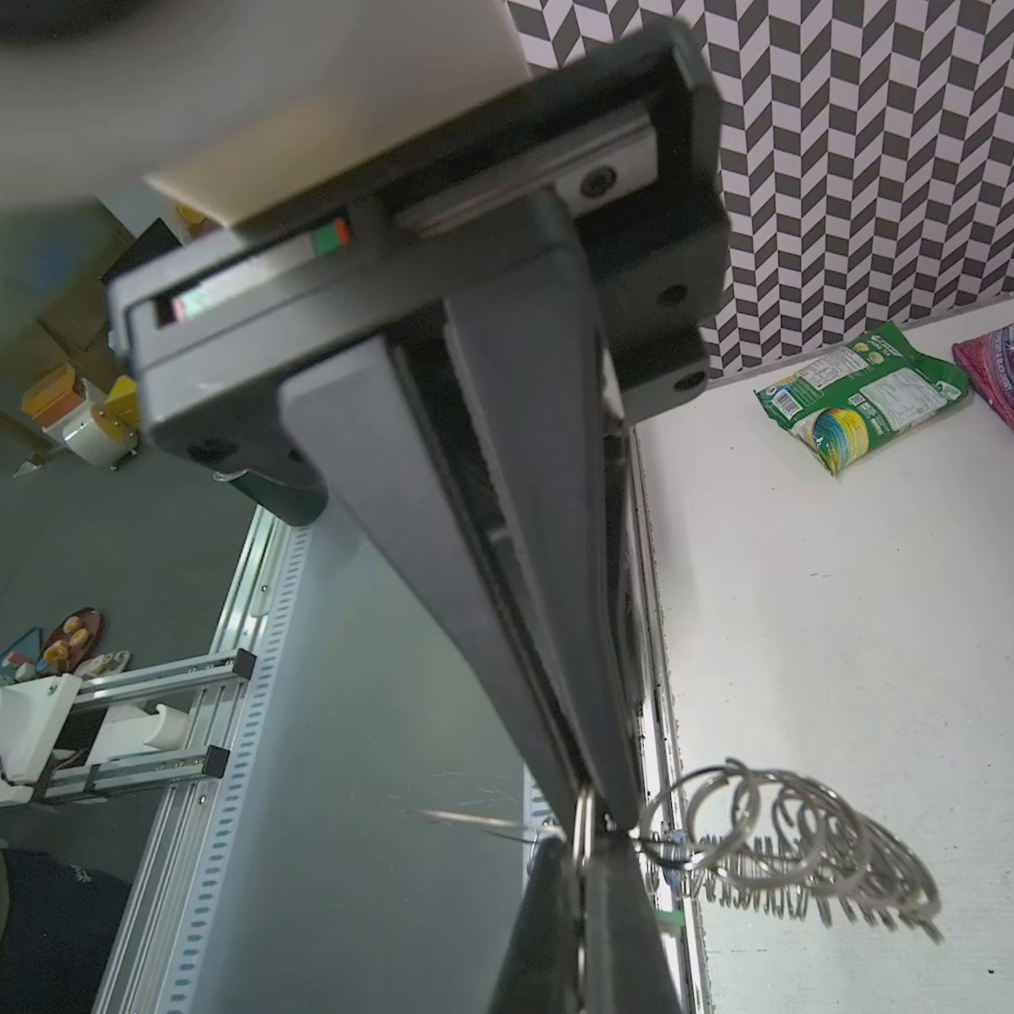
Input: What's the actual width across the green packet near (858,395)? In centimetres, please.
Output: About 15.4 cm.
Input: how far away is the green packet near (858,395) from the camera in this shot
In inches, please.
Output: The depth is 22.6 in.
